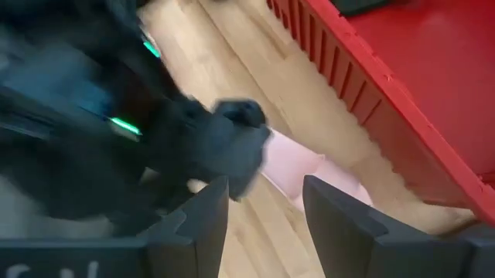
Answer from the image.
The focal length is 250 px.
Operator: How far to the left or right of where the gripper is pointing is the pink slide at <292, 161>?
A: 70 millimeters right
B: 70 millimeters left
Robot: A
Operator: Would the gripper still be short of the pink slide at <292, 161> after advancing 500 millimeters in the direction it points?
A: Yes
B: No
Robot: B
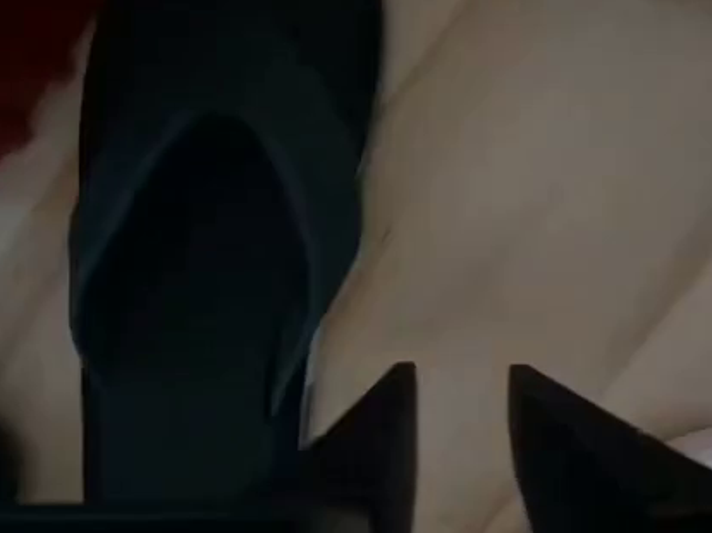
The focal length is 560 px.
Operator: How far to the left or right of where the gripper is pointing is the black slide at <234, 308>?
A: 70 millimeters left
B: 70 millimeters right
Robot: A
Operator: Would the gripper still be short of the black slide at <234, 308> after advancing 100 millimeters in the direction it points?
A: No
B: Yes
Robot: A
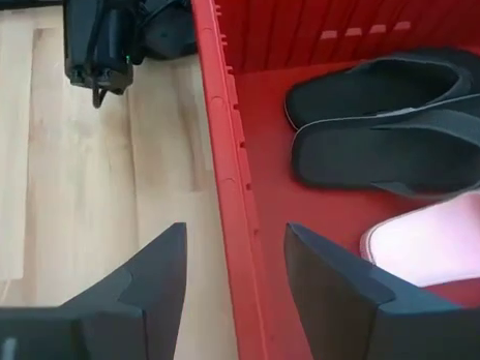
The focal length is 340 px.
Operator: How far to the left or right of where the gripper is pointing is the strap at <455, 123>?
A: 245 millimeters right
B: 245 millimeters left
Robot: A
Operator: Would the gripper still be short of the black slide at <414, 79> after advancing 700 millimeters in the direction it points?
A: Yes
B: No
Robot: B
